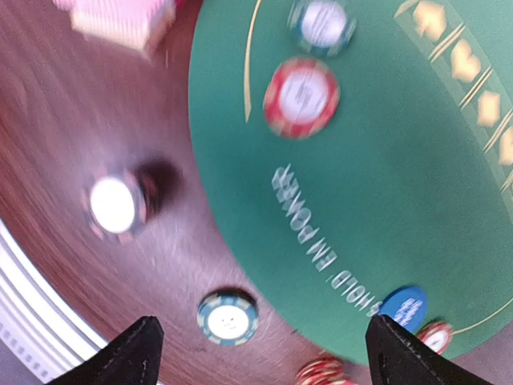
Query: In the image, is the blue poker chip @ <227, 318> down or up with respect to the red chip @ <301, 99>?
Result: down
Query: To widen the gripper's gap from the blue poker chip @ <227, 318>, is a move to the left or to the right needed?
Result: right
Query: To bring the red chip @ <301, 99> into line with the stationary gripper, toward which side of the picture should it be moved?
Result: left
